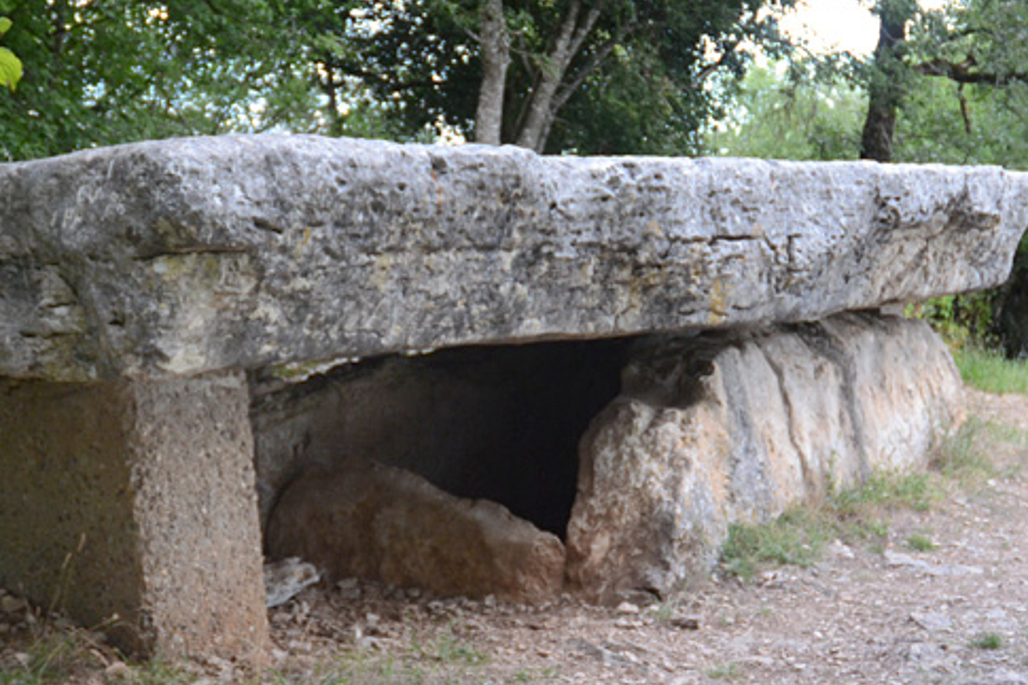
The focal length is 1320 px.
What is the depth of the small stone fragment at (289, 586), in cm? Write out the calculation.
Opposite edges: (263, 578), (322, 578)
True span: about 22.7 cm
Span in pixels = 322 - 263 = 59 px
Depth = focal length * true span / span in pixels = 1320 * 22.7 / 59 = 507.9 cm
